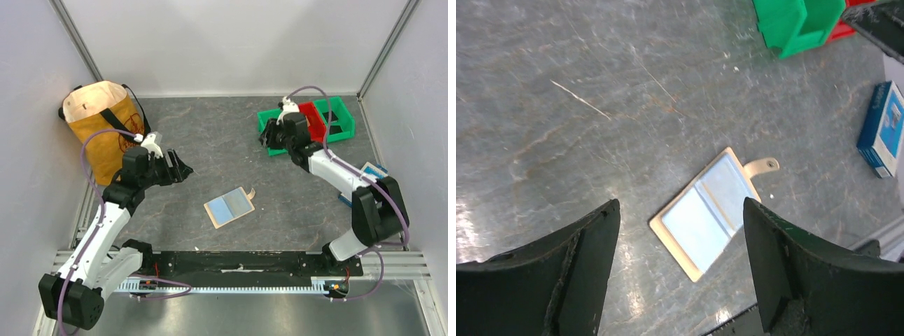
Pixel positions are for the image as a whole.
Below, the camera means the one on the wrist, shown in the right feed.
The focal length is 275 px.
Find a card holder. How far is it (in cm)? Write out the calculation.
Pixel: (708, 210)
Edge pixels: (671, 253), (767, 157)
Size in pixels = √((767 − 671)² + (253 − 157)²) = 136 px
Actual size ≈ 18.5 cm
Depth = focal length × actual size ÷ size in pixels = 275 × 18.5 ÷ 136 = 37.4 cm
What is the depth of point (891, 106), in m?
0.609
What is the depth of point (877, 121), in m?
0.580
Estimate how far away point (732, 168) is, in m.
0.387
